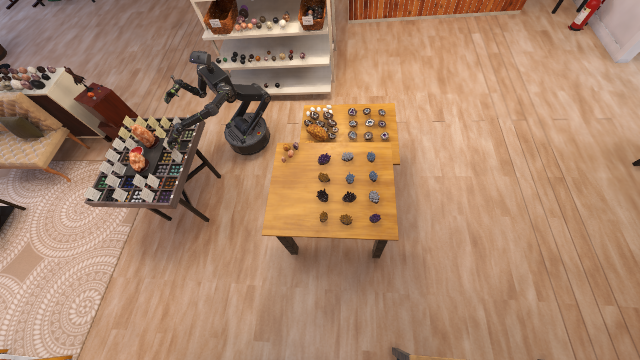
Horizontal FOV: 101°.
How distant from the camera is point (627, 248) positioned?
7.808 feet

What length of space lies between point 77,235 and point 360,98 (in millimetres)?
3743

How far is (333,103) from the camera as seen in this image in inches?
140.03

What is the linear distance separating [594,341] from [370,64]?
3726 millimetres

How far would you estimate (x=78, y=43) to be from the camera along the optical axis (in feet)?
15.998

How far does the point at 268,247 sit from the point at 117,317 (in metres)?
1.548

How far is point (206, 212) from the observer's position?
2965 millimetres

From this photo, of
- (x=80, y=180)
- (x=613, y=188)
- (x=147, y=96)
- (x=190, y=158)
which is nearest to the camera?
(x=190, y=158)

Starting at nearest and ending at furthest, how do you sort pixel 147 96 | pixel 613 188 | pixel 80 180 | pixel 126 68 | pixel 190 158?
pixel 190 158, pixel 613 188, pixel 80 180, pixel 147 96, pixel 126 68

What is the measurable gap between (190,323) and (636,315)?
12.383 feet

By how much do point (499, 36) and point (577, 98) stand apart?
138.0 cm

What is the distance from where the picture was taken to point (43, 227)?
3.073 metres

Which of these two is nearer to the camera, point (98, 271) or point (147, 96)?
point (98, 271)

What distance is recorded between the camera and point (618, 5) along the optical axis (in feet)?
11.124

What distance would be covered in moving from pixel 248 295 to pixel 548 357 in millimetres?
2520

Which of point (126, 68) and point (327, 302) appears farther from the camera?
point (126, 68)

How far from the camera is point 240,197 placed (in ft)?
9.886

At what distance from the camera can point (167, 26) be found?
191.17 inches

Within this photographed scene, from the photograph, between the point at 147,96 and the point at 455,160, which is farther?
the point at 147,96

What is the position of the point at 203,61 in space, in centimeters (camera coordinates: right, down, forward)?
(-98.3, -100.0, 223.2)

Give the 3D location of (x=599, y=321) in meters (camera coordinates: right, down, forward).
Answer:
(2.268, 1.148, 2.147)

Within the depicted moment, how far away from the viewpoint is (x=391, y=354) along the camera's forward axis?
7.146ft

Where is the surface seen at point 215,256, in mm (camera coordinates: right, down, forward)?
(-1072, 785, 2715)
